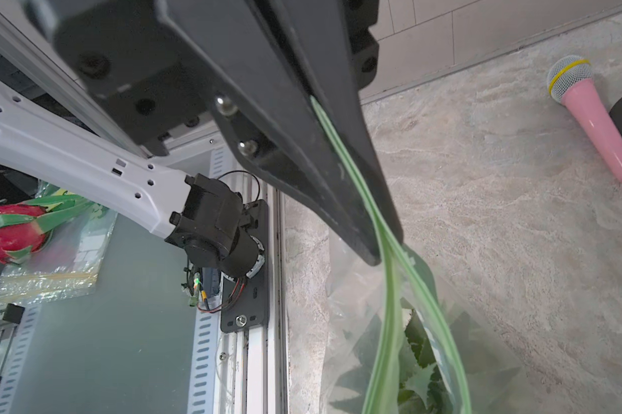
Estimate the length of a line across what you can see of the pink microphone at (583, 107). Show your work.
Real size ≈ 16.5 cm
Endpoints: (561, 59), (617, 178)
Size in the image = sqrt((617 - 561)^2 + (178 - 59)^2) = 132 px
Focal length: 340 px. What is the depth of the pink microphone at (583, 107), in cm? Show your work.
Distance = focal length * real size / size in the image = 340 * 16.5 / 132 = 42.5 cm
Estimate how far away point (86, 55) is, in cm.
8.9
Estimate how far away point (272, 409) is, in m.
0.42
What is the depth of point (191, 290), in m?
0.52
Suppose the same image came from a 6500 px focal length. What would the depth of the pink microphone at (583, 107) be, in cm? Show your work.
Distance = focal length * real size / size in the image = 6500 * 16.5 / 132 = 812.5 cm
